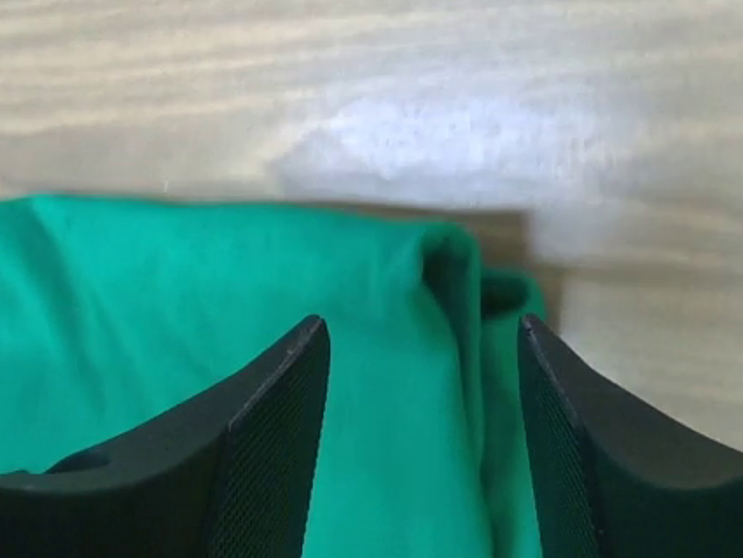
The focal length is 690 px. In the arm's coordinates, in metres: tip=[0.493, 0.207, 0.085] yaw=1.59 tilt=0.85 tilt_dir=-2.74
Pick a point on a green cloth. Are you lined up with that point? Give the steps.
Green cloth: pixel (111, 306)
Going straight down, the gripper lands at: (479, 299)
Offset right in the image ≈ -0.142 m
Offset up in the image ≈ -0.013 m
Image right, in the arm's axes = (cos(yaw), sin(yaw)) = (cos(1.59), sin(1.59)) = (-0.019, 1.000)
Image up, in the arm's axes = (-sin(yaw), cos(yaw)) = (-1.000, -0.019)
Move = offset right * image right + offset up * image up = -0.142 * (-0.019, 1.000) + (-0.013) * (-1.000, -0.019) = (0.016, -0.142) m
Goal = tip + move = (0.493, 0.207) + (0.016, -0.142) = (0.509, 0.065) m
Distance to move = sqrt(0.016^2 + (-0.142)^2) = 0.143 m
Lined up (within 0.02 m)? 0.143 >= 0.02, so no
